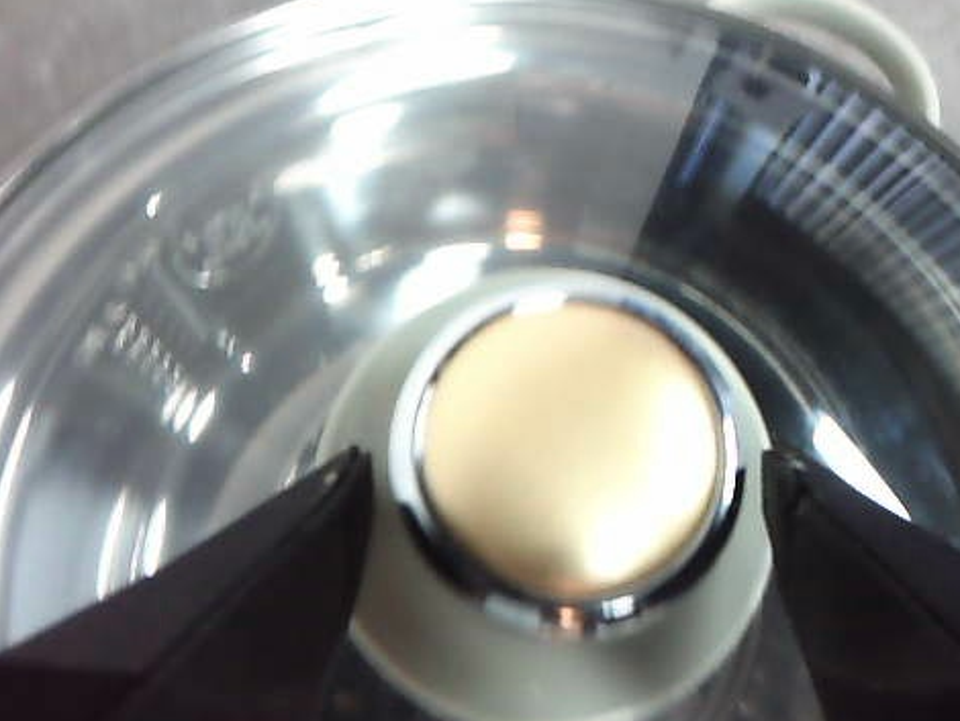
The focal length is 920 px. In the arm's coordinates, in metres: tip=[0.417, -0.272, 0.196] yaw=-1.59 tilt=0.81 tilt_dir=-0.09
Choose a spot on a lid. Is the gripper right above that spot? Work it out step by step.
Lid: at (291, 246)
Spot straight below the gripper: (565, 474)
Offset right in the picture ≈ -0.062 m
Offset up in the picture ≈ 0.074 m
Picture right, in the arm's axes = (cos(yaw), sin(yaw)) = (cos(-1.59), sin(-1.59)) = (-0.019, -1.000)
Picture up, in the arm's axes = (-sin(yaw), cos(yaw)) = (1.000, -0.019)
Move = offset right * picture right + offset up * picture up = -0.062 * (-0.019, -1.000) + 0.074 * (1.000, -0.019) = (0.075, 0.061) m
Goal = tip + move = (0.417, -0.272) + (0.075, 0.061) = (0.492, -0.211) m
Length of the move = sqrt(0.075^2 + 0.061^2) = 0.097 m
Lined up (within 0.02 m)? 0.097 >= 0.02, so no
